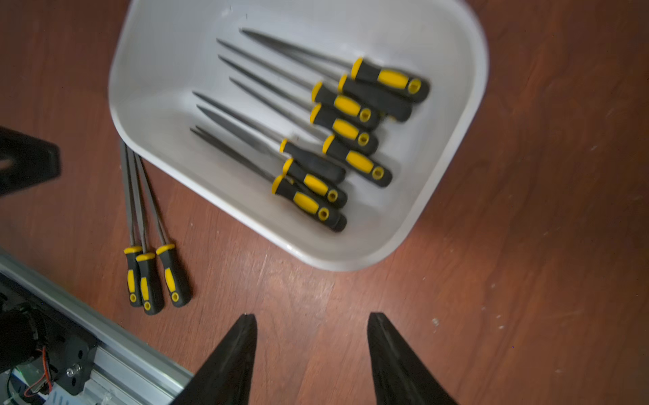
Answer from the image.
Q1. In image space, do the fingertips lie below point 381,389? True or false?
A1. False

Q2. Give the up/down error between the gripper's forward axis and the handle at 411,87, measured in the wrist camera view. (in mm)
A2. Up 82 mm

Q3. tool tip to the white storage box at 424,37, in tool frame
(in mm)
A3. Right 69 mm, up 110 mm, forward 112 mm

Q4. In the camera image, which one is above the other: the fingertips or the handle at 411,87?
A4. The handle at 411,87

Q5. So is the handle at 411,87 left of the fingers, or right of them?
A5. Right

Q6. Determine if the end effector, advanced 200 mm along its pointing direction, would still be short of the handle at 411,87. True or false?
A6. False

